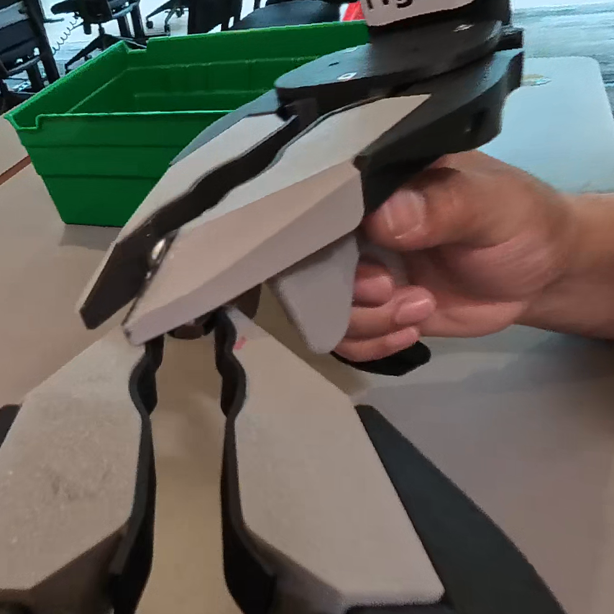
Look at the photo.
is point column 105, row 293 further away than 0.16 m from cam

no

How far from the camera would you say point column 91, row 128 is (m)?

0.364 m

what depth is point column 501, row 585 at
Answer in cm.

6.9 cm

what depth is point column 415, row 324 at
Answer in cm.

20.5 cm

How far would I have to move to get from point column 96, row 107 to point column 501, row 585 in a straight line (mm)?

538 mm

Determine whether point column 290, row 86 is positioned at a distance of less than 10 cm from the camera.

no

